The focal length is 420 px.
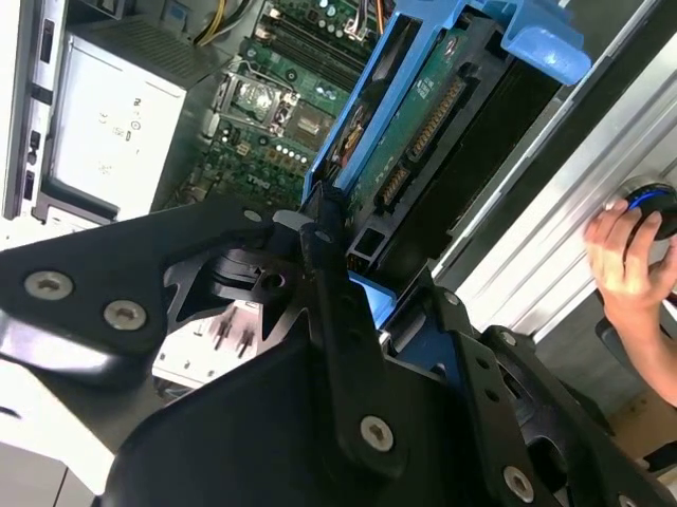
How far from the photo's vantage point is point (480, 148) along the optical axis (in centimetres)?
11.0

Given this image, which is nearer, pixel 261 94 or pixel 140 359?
pixel 140 359

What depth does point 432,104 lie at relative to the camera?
0.354 feet

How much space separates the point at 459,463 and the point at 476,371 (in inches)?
0.87

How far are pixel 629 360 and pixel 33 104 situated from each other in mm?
818

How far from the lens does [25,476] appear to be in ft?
3.770

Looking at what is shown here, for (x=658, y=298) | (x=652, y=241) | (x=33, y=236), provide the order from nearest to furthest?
(x=33, y=236) < (x=652, y=241) < (x=658, y=298)

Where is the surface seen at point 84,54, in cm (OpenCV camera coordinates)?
(-16.8, -13.1, 27.6)

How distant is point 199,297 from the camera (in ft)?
0.343

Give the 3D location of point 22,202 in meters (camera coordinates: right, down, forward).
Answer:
(-0.246, -0.039, 0.326)

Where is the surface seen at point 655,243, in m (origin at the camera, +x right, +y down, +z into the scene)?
(0.376, -0.010, 0.489)

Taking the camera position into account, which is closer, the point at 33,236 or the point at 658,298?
the point at 33,236

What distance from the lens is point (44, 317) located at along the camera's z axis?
0.198 feet

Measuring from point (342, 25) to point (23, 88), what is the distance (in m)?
0.257

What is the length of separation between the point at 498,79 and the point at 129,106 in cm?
27.4

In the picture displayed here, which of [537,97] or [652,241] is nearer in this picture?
[537,97]

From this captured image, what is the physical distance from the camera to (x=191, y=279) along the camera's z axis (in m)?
0.098

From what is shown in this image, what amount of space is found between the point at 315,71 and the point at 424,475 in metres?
0.401

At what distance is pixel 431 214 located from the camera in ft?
0.392

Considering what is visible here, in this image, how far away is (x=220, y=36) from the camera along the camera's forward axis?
40.3 centimetres

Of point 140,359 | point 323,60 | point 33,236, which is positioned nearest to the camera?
point 140,359

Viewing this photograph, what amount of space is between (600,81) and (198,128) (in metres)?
0.331

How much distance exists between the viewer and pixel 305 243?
4.40 inches
